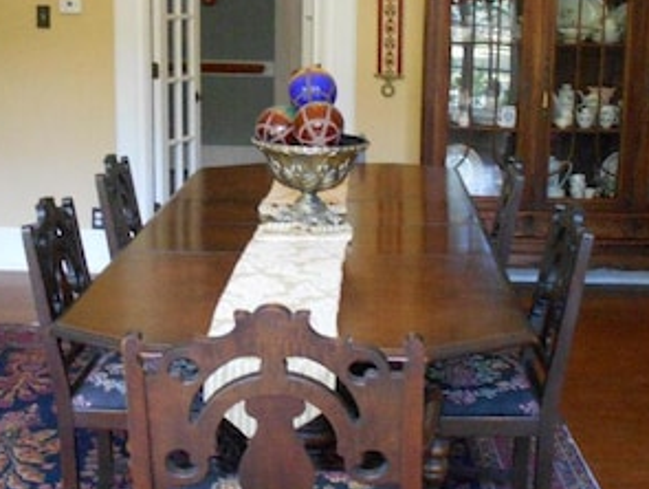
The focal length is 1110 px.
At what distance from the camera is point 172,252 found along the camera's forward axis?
2.84 metres

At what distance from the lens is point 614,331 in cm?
465

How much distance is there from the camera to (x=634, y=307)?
16.4ft

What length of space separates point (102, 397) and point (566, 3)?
3157mm

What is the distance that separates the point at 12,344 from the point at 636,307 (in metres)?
2.71

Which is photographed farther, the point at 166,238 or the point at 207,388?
the point at 166,238

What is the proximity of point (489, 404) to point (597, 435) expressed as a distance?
3.74 ft

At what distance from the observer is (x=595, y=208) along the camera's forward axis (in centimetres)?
502

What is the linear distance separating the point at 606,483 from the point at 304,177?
1265 mm

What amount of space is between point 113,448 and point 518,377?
3.98ft

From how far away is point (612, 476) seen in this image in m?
3.30

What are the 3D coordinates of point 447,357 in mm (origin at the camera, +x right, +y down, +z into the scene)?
(237, 218, 2161)

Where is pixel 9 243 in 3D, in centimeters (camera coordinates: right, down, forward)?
(-155, -1, 542)

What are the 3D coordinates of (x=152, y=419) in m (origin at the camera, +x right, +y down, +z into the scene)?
(-0.27, 0.28, 1.77)

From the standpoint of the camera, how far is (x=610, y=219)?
5.03m

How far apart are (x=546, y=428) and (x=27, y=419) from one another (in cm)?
179

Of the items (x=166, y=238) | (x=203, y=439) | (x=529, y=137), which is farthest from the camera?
(x=529, y=137)

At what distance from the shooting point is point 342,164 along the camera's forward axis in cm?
290

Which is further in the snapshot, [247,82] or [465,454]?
[247,82]

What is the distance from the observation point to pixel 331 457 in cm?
245

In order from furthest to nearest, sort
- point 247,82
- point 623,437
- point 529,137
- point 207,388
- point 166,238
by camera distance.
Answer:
point 247,82, point 529,137, point 623,437, point 166,238, point 207,388

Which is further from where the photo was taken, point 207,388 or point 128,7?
point 128,7

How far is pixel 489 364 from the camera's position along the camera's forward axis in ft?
9.08
